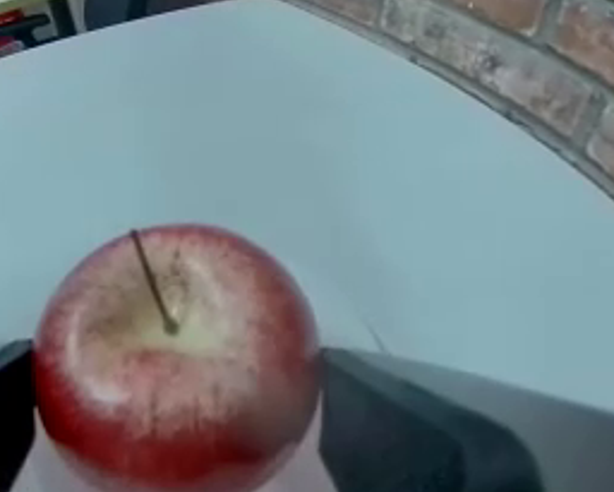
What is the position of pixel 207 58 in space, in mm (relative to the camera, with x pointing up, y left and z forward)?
(204, 100, 350)

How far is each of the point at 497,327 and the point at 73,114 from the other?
35.9cm

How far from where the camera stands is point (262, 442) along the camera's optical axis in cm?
7.6

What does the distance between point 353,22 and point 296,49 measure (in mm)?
96

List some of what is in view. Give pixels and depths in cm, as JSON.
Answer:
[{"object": "apple", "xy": [171, 358], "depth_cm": 6.8}]

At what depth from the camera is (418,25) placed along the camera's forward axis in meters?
0.352

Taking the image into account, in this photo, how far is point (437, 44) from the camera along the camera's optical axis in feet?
1.143

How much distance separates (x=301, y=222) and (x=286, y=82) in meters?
0.177

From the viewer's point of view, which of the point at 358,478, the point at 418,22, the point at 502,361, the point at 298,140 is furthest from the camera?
the point at 418,22

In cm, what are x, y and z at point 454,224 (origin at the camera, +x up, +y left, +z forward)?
(1.2, -9.7, 24.5)

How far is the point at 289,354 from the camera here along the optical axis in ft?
0.264

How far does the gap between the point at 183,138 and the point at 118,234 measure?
0.103 metres

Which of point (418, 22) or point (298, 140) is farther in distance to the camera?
point (418, 22)

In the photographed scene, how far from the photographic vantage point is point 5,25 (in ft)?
2.187

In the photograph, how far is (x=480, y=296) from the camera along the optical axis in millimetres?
215

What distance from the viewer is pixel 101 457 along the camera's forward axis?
0.063m

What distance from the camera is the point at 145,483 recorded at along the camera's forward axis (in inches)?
2.63

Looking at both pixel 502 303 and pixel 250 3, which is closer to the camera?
pixel 502 303
